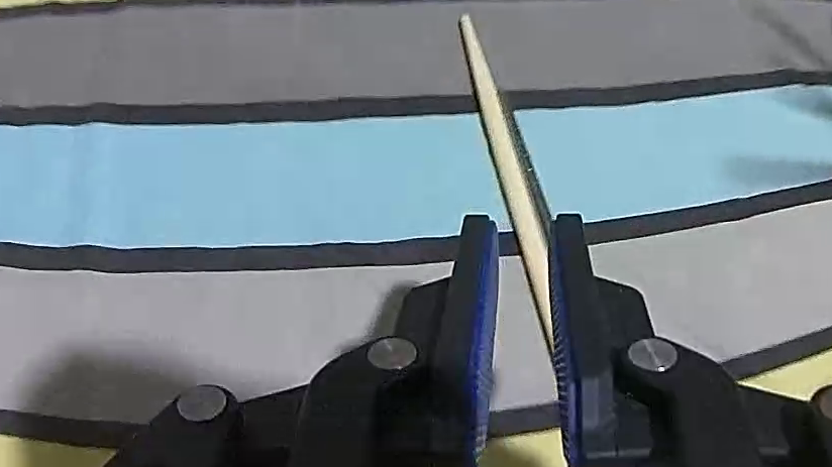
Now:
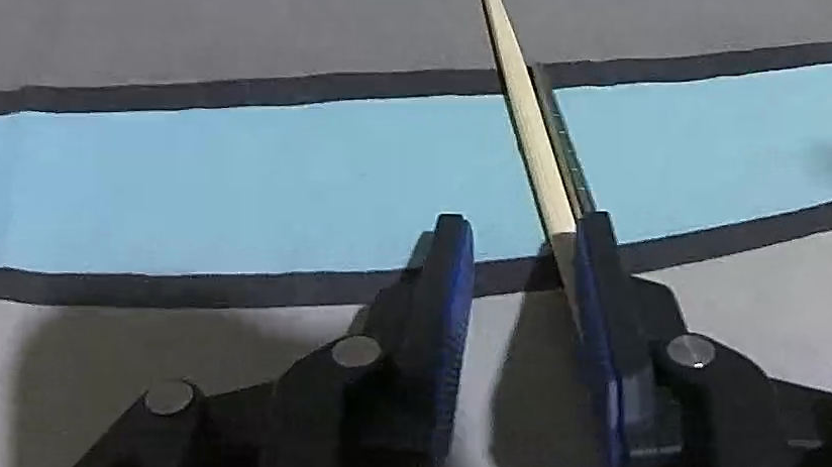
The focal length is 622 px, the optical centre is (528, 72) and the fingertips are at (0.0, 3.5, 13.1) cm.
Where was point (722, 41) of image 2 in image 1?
[655, 74]
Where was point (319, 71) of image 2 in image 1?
[334, 96]
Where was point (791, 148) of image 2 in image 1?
[710, 159]
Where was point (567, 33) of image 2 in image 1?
[529, 68]
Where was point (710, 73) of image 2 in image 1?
[641, 99]
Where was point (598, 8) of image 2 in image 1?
[553, 48]
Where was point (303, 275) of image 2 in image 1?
[330, 246]
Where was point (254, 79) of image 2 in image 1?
[285, 101]
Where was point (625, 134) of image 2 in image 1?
[572, 147]
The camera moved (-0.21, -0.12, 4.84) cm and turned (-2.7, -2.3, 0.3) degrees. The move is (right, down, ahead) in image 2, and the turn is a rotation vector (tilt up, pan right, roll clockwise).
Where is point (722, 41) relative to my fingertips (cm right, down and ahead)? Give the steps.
Match in image 1: (655, 74)
Lens distortion: too large to triangulate
Depth by eye: about 17.5 cm
Right of the camera: about 5.7 cm
Down from the camera: about -0.9 cm
Offset = (right, down, depth) - fingertips = (5.7, -0.9, 17.5) - (0.0, 3.5, 13.1) = (5.7, -4.4, 4.4) cm
Would closing now pinch that exact spot? no
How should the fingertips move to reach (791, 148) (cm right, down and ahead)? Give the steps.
Match in image 1: (710, 159)
Lens distortion: too large to triangulate
Depth by eye: about 15.6 cm
Right of the camera: about 7.1 cm
Down from the camera: about 2.1 cm
Offset = (right, down, depth) - fingertips = (7.1, 2.1, 15.6) - (0.0, 3.5, 13.1) = (7.1, -1.4, 2.5) cm
Would closing now pinch that exact spot? no
